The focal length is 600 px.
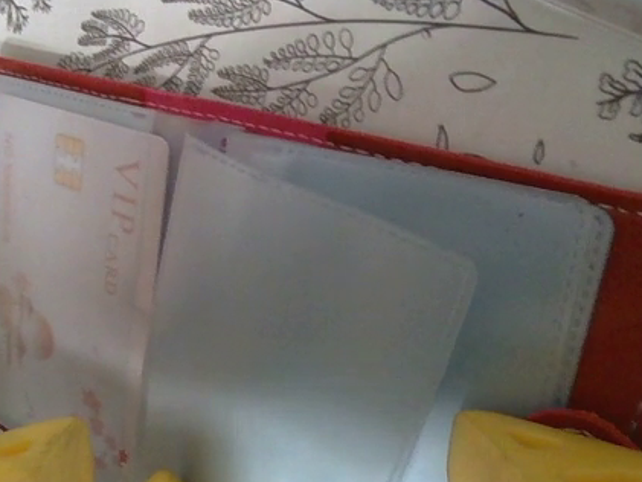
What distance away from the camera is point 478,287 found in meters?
0.093

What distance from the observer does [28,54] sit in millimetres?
139

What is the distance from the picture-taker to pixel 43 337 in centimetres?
14.4

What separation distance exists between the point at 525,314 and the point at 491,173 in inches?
0.85

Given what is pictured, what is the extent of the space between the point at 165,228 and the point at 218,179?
0.061 ft

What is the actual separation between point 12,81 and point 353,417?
10.8 centimetres

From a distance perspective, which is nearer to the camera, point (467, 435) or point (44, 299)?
point (467, 435)

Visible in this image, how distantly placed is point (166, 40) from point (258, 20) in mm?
23

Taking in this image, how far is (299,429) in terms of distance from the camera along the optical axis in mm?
109

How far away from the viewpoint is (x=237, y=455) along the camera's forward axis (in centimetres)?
11.6

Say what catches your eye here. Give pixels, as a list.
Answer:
- raised clear sleeve [292,353]

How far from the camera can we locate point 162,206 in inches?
4.59

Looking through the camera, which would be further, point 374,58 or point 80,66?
point 80,66

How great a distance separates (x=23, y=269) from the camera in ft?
0.468

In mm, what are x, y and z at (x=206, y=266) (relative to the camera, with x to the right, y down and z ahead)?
(-22, 5, 111)

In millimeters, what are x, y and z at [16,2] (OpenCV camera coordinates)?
(-75, -59, 137)

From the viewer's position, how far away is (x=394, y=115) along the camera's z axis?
0.322 feet

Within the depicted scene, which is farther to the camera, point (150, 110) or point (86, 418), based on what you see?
point (86, 418)
